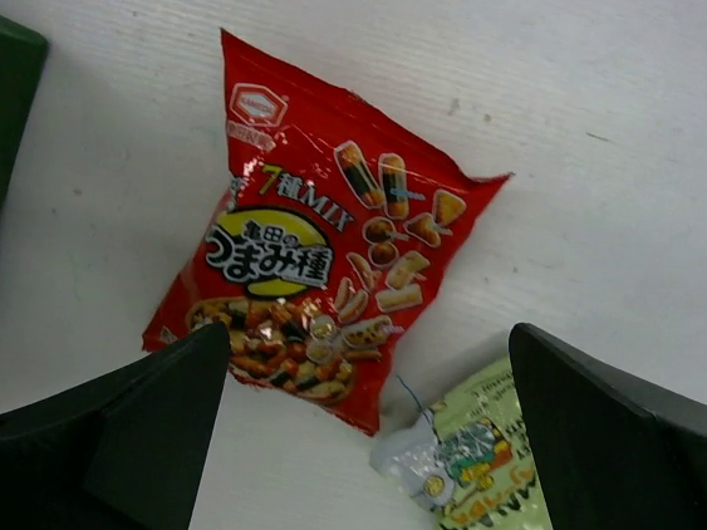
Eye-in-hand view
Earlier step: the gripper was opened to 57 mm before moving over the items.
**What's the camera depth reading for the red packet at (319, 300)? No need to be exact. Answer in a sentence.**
Along the camera's viewing axis, the red packet at (319, 300) is 19 cm out.

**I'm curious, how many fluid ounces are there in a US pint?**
There are 16 US fluid ounces in one US pint.

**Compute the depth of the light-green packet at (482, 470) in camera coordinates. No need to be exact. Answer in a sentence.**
The scene depth at the light-green packet at (482, 470) is 23 cm.

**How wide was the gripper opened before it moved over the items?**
57 mm

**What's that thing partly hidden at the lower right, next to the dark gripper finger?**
A light-green packet with cartoon-like artwork

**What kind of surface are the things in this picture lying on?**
They are lying on a flat, whitish surface with a few small specks and marks.

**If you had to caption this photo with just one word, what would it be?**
Snacks

